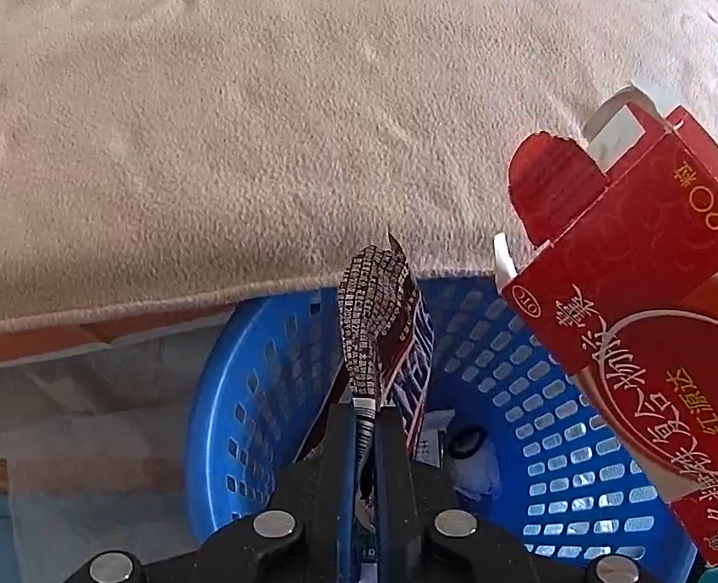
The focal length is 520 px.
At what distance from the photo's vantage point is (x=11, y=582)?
34.0 centimetres

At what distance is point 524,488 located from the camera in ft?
1.26

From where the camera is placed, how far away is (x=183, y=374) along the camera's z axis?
44.7cm

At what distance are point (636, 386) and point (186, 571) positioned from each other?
0.405 ft

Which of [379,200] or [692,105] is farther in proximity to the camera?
[692,105]

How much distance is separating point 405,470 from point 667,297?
0.08 meters

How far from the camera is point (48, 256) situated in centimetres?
15.8

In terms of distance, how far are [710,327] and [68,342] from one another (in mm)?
326

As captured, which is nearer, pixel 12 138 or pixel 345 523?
pixel 345 523

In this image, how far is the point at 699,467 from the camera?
0.413 feet

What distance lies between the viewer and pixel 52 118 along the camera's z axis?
0.597 feet

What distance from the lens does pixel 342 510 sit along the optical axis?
8.2cm

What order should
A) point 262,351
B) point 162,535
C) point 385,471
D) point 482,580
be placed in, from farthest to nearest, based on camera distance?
point 162,535
point 262,351
point 385,471
point 482,580

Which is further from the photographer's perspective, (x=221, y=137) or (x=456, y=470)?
(x=456, y=470)

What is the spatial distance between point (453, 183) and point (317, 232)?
56 millimetres

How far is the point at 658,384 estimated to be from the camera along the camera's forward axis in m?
0.13

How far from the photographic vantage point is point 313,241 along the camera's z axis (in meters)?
0.17

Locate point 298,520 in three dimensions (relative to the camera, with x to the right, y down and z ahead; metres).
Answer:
(-0.010, 0.037, 0.078)

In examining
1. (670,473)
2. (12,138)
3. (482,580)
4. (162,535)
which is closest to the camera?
(482,580)

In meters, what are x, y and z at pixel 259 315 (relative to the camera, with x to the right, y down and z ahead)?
(-0.043, 0.010, 0.221)

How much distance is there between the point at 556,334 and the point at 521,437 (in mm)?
276

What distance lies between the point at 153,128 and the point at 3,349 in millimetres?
199

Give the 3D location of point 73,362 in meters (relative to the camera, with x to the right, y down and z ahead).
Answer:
(-0.265, 0.067, 0.429)
